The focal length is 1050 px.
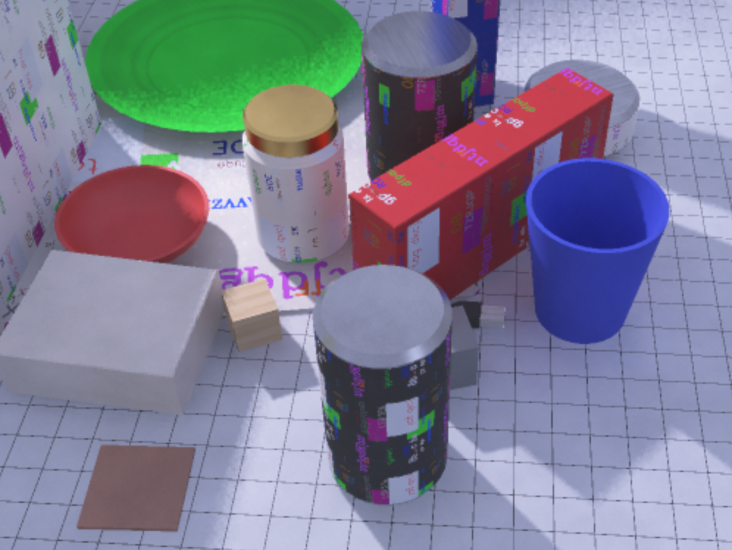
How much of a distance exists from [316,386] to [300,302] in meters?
0.067

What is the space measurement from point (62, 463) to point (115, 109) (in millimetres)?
323

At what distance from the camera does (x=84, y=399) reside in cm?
61.1

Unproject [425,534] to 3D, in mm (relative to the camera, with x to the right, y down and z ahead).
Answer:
(31, 136, 545)

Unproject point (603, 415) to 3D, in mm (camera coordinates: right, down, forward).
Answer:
(137, 81, 595)

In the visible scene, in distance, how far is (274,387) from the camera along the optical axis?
2.034ft

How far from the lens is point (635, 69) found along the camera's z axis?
839mm

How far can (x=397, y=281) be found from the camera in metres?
0.506

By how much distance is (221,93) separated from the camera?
819 mm

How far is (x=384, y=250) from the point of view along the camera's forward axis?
23.60 inches

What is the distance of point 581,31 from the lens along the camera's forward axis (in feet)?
2.888

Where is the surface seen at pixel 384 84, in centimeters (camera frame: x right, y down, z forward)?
(1.2, -11.9, 66.3)

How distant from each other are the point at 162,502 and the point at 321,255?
0.194 m

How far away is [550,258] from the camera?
586 mm

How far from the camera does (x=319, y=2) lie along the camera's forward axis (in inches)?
34.98

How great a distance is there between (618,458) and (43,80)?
434 mm
